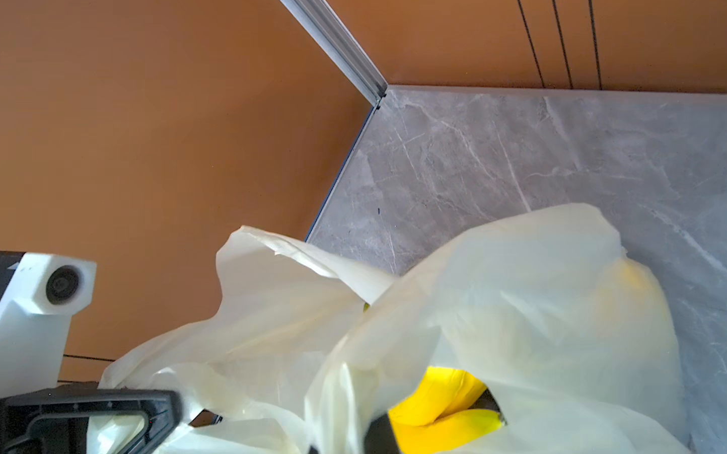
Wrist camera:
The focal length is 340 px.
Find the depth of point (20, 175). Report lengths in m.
0.399 meters
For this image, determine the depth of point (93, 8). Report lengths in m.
0.394 meters
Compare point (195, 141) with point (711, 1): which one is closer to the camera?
point (711, 1)
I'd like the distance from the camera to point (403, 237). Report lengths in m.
0.530 meters
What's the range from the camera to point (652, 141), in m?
0.377 meters
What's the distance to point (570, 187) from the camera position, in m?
0.411 meters
